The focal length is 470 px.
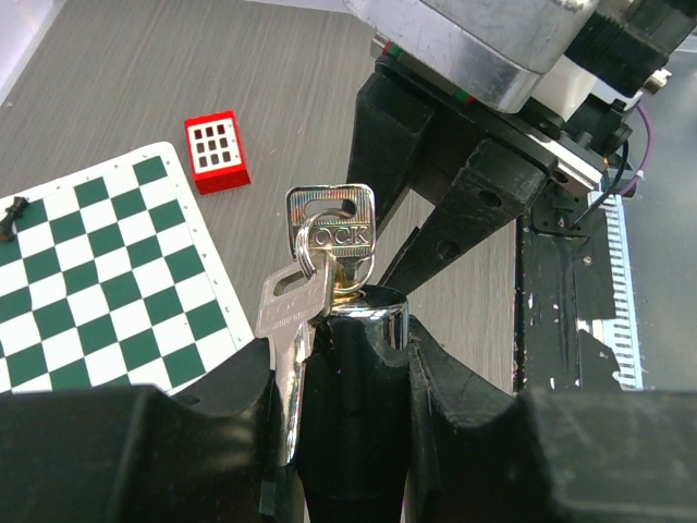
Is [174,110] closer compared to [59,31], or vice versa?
[174,110]

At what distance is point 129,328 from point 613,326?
0.538m

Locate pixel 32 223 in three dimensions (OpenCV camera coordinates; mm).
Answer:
(-381, -45, 579)

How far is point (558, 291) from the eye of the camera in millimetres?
534

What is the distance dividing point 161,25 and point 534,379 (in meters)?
0.725

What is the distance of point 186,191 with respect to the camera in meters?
0.597

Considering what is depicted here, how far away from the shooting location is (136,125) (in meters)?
0.643

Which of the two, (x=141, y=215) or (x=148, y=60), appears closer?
(x=141, y=215)

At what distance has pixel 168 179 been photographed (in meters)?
0.605

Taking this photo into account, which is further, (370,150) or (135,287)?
(135,287)

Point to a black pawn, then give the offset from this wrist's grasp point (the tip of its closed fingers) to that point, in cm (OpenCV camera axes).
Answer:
[7, 218], offset (-40.6, -6.9, 41.9)

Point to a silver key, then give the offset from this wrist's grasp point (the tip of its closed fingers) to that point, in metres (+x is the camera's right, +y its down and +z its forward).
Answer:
(330, 222), offset (-0.007, -0.027, -0.052)

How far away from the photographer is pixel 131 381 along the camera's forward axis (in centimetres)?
49.7

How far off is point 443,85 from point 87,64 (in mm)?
729

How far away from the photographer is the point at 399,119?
134mm

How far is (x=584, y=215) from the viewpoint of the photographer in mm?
548

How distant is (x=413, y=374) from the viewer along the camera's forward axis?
10.2 cm

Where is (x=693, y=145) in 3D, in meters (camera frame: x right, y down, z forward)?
(0.474, -0.160, 0.622)

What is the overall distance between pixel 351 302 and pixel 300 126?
1.906ft
